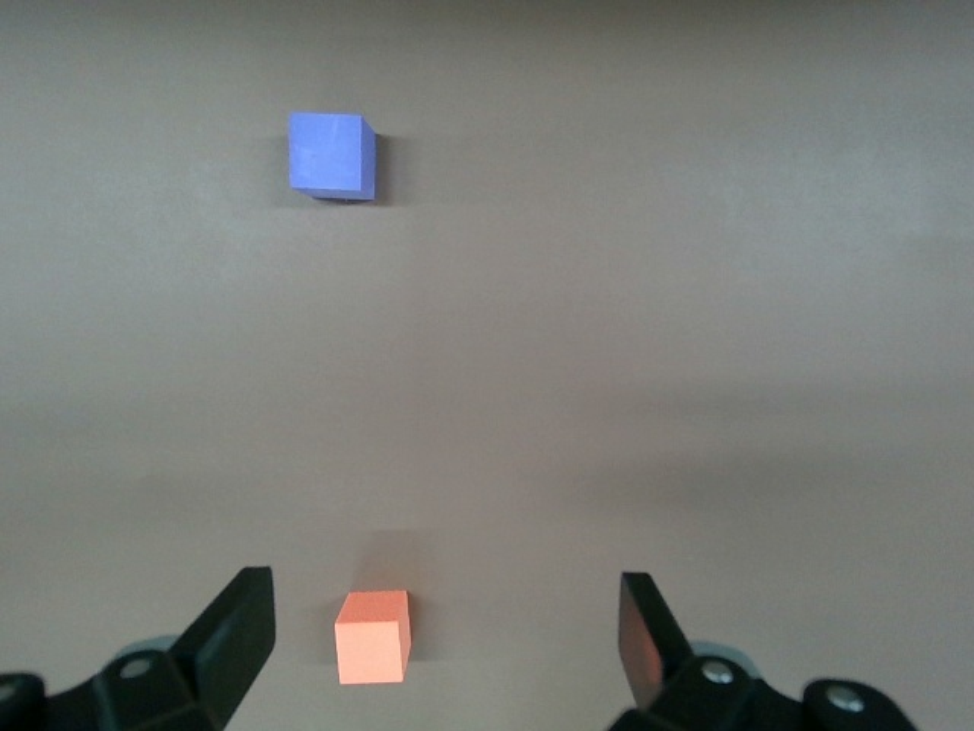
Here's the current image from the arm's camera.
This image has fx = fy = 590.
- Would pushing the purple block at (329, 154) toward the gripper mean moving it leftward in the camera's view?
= no
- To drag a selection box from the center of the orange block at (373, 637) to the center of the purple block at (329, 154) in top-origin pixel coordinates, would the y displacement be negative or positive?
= negative
